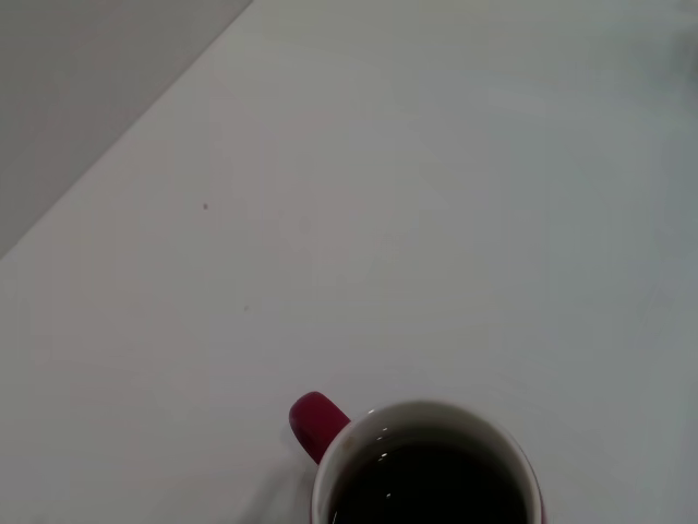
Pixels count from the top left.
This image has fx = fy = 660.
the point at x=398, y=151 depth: 47.1 cm
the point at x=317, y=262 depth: 41.8 cm
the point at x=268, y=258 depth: 42.6 cm
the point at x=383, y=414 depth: 26.0 cm
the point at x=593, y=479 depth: 31.4 cm
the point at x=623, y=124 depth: 45.6 cm
